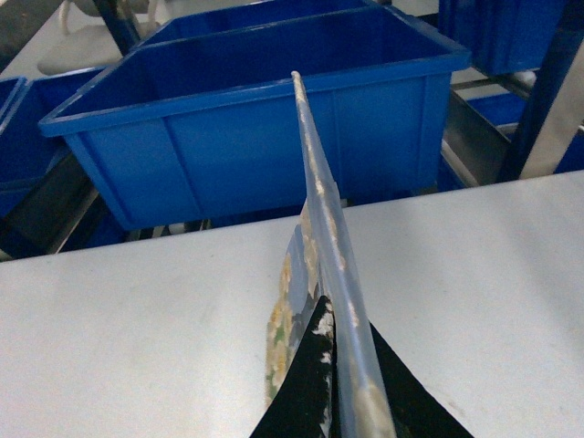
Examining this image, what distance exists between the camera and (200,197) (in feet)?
1.568

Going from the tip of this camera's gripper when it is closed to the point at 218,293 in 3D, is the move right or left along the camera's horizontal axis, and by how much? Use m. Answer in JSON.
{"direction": "left", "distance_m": 0.092}

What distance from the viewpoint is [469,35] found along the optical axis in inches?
30.98

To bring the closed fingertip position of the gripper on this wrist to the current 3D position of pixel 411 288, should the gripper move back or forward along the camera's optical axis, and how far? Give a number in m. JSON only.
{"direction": "forward", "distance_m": 0.243}

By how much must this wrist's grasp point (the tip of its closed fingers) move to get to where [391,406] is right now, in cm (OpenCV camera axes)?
(0.7, 0.9, -3.6)

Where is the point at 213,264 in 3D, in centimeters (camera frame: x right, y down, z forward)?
(-9.4, 3.9, 39.5)

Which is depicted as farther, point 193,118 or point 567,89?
point 193,118

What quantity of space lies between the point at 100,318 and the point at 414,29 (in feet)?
1.667

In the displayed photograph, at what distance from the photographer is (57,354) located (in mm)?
350

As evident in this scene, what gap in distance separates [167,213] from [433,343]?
36.2 centimetres

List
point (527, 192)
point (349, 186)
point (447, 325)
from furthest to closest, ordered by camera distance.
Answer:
point (349, 186) > point (527, 192) > point (447, 325)

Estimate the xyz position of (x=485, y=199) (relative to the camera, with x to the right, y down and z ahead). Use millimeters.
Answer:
(199, -31, 396)

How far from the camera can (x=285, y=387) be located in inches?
2.65

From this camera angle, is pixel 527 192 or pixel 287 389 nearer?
pixel 287 389

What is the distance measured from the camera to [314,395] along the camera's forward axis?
0.066m

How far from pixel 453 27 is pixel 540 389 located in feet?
2.741

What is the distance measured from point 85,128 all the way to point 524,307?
0.475 meters

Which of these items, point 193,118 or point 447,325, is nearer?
point 447,325

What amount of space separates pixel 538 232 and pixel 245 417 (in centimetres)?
32.3

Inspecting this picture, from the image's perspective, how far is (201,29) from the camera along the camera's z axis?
3.058 ft

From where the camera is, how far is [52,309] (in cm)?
38.8

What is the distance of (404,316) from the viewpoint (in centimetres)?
32.6

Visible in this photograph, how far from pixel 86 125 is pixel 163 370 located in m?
0.277

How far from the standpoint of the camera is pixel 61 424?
305mm

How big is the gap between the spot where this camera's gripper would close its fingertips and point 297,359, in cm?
2.9

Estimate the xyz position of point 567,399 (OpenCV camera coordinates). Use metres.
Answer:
(0.191, 0.123, 0.264)

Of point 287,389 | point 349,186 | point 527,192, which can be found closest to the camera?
point 287,389
